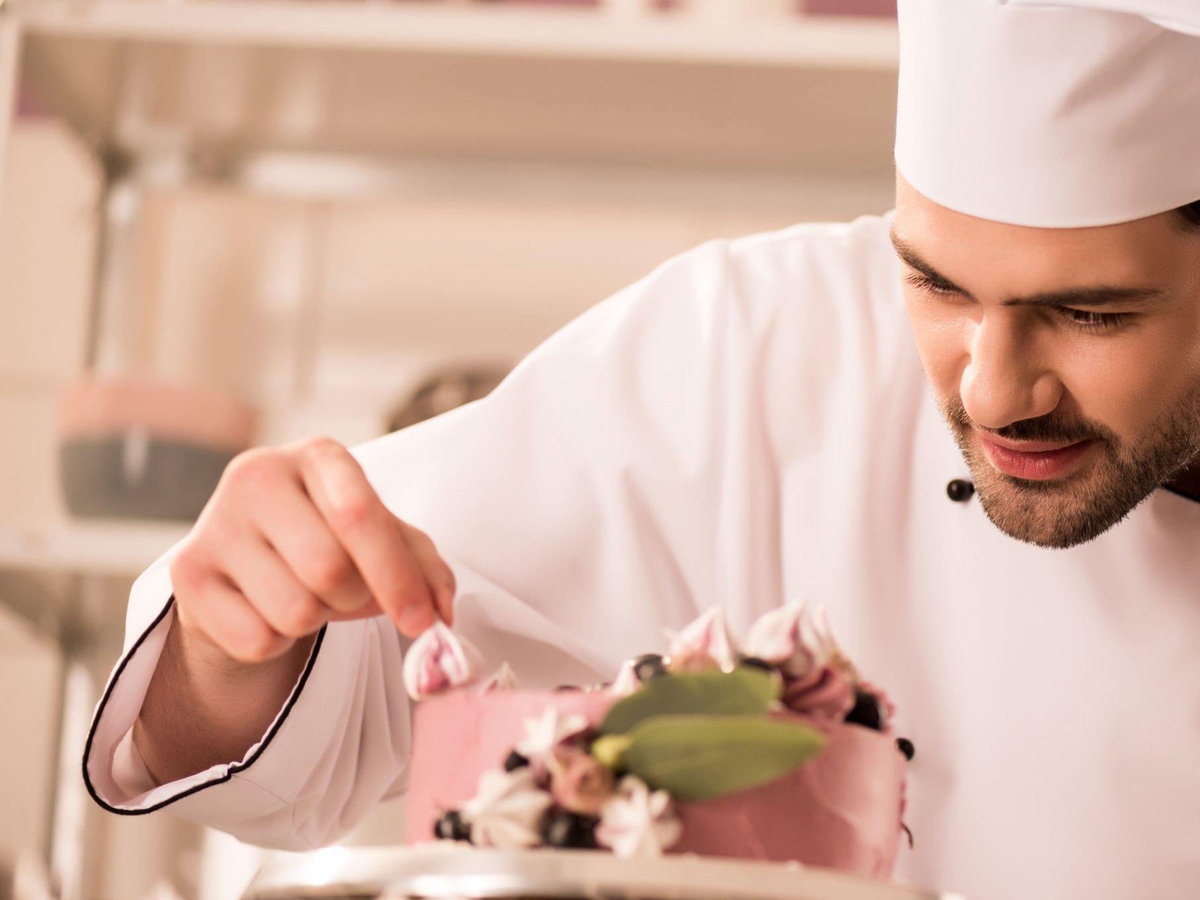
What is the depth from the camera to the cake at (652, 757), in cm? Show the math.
Edges: (415, 715), (904, 754)
Real span parallel to the image plane ~ 18.2 cm
Span in pixels = sqrt((904 - 415)**2 + (754 - 715)**2) = 491 px
Focal length ~ 4190 px
Distance = focal length * real span / span in pixels = 4190 * 18.2 / 491 = 155.3 cm
